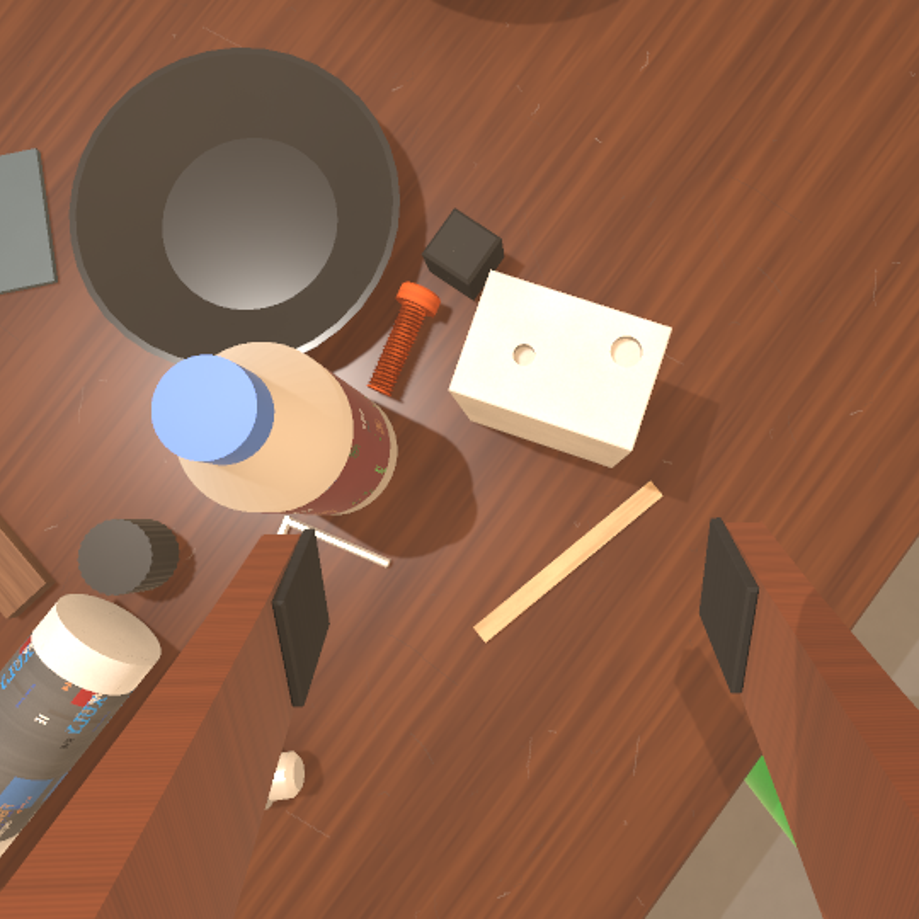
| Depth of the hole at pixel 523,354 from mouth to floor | 0.5 centimeters |
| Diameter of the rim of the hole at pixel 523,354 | 0.8 centimeters |
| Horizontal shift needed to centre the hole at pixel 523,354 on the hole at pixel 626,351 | 3.5 centimeters |
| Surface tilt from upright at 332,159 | 61 deg |
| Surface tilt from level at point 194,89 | 32 deg |
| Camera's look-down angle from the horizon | 82 deg |
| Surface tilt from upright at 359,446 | 0 deg |
